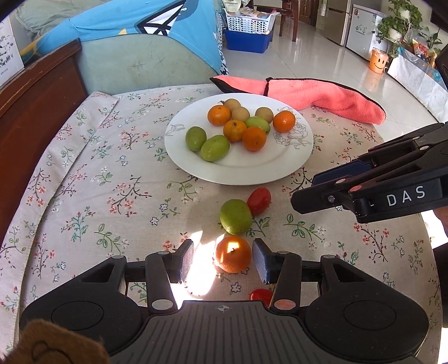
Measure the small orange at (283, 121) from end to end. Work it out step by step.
Actual size ≈ 2.8 cm
Opposite edges: (276, 114), (291, 129)
Size in the image = √((291 - 276)² + (129 - 114)²) = 21 px
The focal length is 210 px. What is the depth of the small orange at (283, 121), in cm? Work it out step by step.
Distance = focal length · actual size / size in the image = 210 · 2.8 / 21 = 28.0 cm
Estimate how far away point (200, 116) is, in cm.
30.9
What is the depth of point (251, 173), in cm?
23.2
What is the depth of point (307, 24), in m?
3.034
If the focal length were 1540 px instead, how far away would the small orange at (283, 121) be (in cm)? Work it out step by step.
Distance = focal length · actual size / size in the image = 1540 · 2.8 / 21 = 205.3 cm
